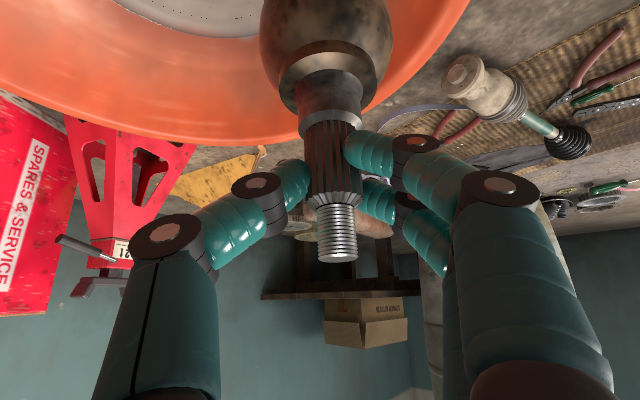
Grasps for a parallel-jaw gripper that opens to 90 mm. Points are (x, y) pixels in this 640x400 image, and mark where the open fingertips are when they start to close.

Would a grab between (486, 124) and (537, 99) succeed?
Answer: No

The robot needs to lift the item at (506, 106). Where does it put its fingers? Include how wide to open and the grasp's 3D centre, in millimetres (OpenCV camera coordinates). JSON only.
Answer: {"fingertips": [[460, 105], [514, 72]], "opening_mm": 87, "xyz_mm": [257, -171, 455]}

